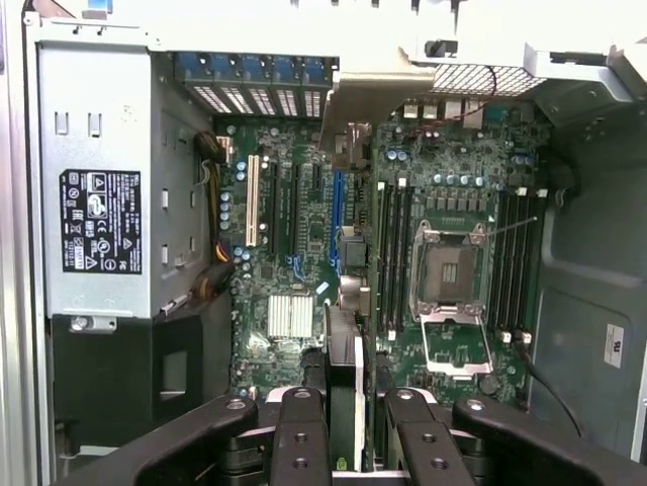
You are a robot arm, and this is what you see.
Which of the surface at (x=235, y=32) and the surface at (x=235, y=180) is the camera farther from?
I'd go with the surface at (x=235, y=180).
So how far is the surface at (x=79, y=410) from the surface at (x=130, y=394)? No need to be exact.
Roughly 0.04 m.
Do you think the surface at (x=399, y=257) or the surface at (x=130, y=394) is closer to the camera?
The surface at (x=130, y=394), it seems.
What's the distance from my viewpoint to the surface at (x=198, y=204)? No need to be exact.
The depth is 0.35 m.
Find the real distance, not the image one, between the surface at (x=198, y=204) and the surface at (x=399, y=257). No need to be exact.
That's roughly 0.20 m.
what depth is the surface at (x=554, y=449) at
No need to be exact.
Close to 0.08 m.
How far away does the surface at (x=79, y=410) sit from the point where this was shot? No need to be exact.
Maybe 0.26 m.
